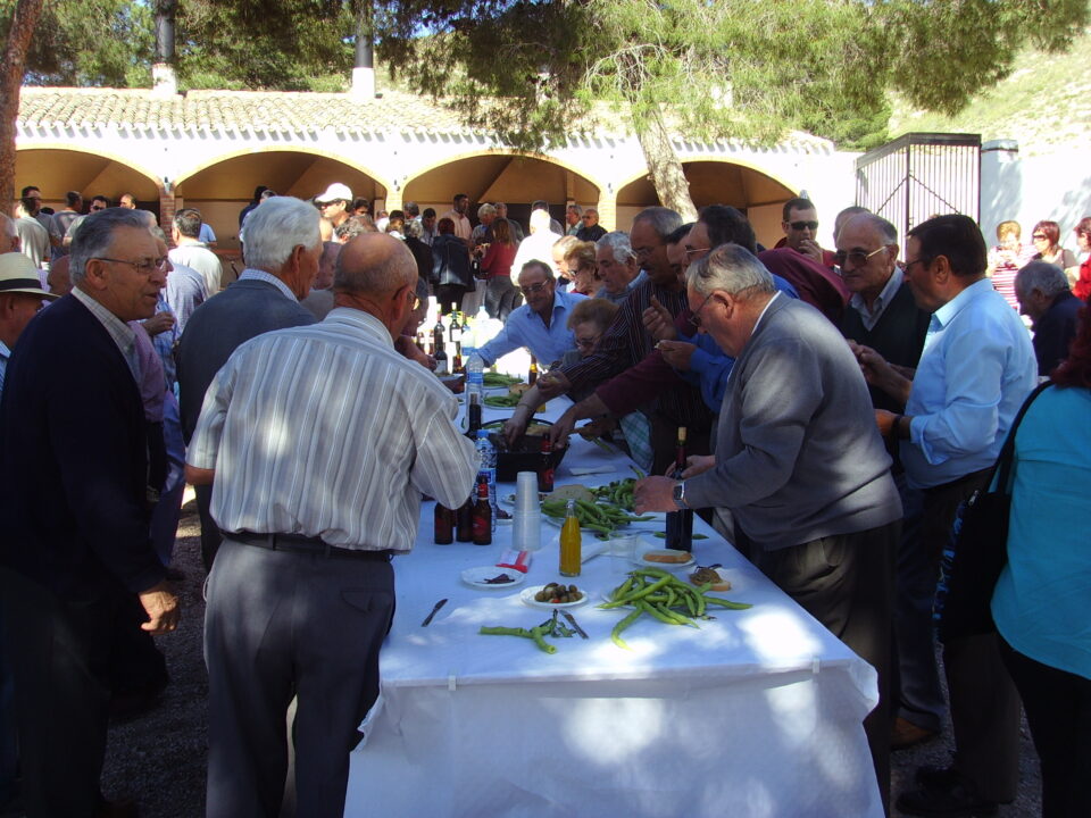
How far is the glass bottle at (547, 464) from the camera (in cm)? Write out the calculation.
Endpoints: (546, 436), (546, 492)
Real size ≈ 18.2 cm
Apparent size = 492 − 436 = 56 px
Focal length ≈ 1230 px
Depth = focal length × real size / apparent size = 1230 × 18.2 / 56 = 399.8 cm
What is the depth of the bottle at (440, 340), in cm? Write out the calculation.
Endpoints: (440, 316), (440, 360)
Real size ≈ 26.8 cm
Apparent size = 360 − 316 = 44 px
Depth = focal length × real size / apparent size = 1230 × 26.8 / 44 = 749.2 cm
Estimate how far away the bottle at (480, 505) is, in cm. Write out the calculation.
Endpoints: (480, 474), (483, 545)
Real size ≈ 20.4 cm
Apparent size = √((483 − 480)² + (545 − 474)²) = 71 px
Depth = focal length × real size / apparent size = 1230 × 20.4 / 71 = 353.4 cm
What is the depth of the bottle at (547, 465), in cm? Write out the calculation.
Endpoints: (546, 437), (546, 492)
Real size ≈ 18.0 cm
Apparent size = 492 − 437 = 55 px
Depth = focal length × real size / apparent size = 1230 × 18.0 / 55 = 402.5 cm
